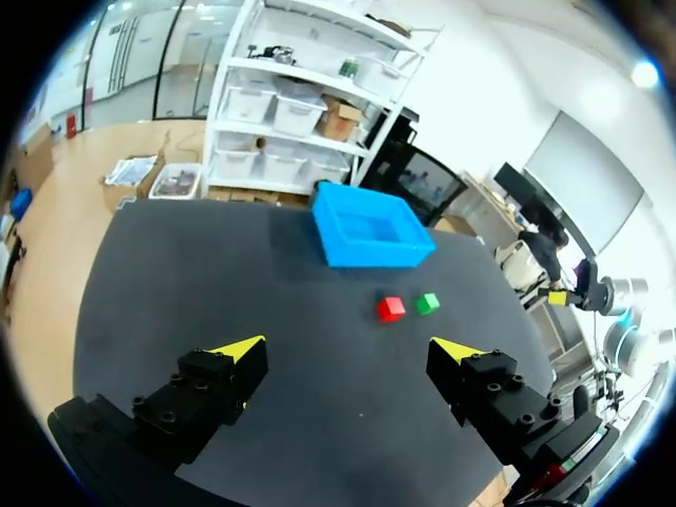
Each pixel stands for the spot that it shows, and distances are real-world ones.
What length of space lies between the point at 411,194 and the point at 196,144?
2133 millimetres

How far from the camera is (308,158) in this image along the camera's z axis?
1461 mm

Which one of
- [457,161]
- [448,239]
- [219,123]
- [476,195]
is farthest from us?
[476,195]

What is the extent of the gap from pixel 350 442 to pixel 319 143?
1.46 m

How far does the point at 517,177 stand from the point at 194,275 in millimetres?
3549

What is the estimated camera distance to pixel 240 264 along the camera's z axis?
308mm

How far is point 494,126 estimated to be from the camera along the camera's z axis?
2.02 m

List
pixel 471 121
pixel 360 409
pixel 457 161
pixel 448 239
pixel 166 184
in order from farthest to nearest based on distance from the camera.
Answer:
pixel 457 161 > pixel 471 121 > pixel 166 184 > pixel 448 239 > pixel 360 409

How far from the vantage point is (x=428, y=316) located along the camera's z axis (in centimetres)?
41.1

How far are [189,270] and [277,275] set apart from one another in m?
0.14

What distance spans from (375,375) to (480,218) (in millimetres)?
3395

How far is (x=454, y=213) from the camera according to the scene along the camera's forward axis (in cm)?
302.2

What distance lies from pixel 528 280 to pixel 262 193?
2373 mm

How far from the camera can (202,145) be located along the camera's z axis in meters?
1.71

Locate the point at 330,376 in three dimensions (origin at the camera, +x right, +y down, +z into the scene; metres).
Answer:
(-0.022, 0.153, 0.259)

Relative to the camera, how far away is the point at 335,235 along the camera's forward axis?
1.175 feet

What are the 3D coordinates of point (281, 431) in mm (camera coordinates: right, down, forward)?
(-74, 194, 186)

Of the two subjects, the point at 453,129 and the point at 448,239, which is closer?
the point at 448,239

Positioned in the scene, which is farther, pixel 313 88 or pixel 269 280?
pixel 313 88

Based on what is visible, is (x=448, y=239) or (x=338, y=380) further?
(x=448, y=239)

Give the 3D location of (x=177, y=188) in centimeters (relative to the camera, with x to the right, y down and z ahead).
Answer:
(-107.3, -44.2, 106.0)

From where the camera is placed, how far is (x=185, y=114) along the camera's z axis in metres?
1.92

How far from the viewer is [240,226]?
355 mm
